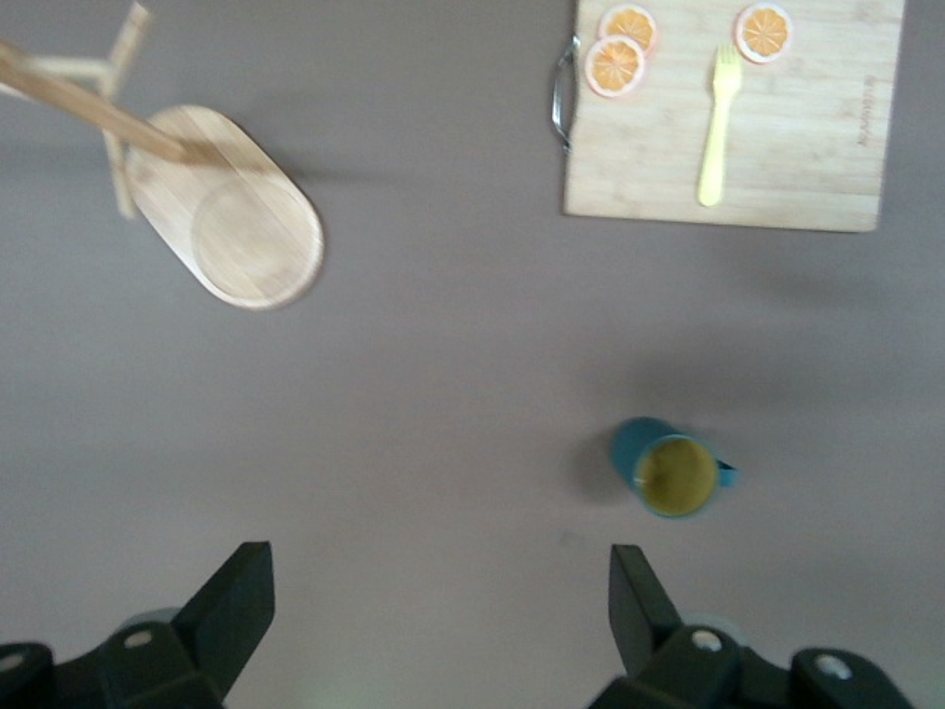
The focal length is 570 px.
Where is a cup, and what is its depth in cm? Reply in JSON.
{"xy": [671, 468], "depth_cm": 59.1}
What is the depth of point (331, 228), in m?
0.589
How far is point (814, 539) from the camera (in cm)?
65.1
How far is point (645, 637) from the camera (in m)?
0.116
